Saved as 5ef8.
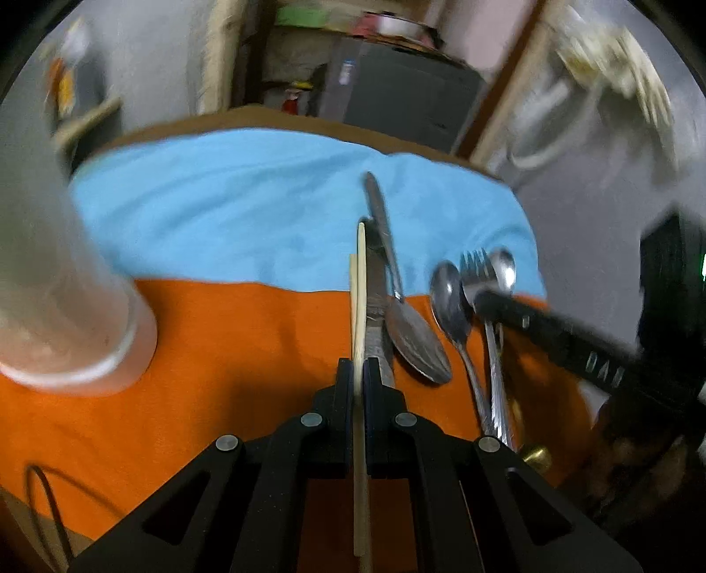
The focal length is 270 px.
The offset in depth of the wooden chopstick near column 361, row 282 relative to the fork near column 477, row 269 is -3 centimetres.
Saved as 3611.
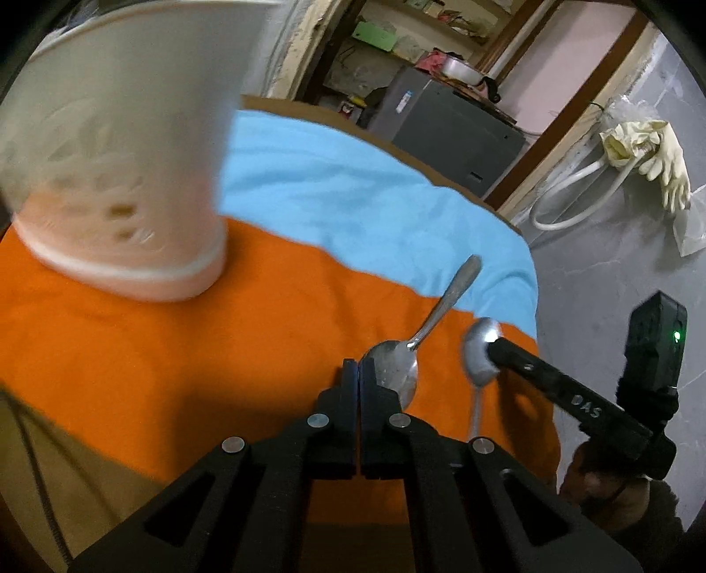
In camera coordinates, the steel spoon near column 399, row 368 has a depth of 15 centimetres.
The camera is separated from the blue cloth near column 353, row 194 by 21 centimetres.
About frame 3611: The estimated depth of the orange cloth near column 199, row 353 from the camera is 11 centimetres.
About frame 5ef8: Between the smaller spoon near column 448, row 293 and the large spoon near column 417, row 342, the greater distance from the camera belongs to the smaller spoon.
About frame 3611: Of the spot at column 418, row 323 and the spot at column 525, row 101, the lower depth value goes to the spot at column 418, row 323.
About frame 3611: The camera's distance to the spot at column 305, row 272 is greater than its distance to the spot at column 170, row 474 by 9 centimetres.
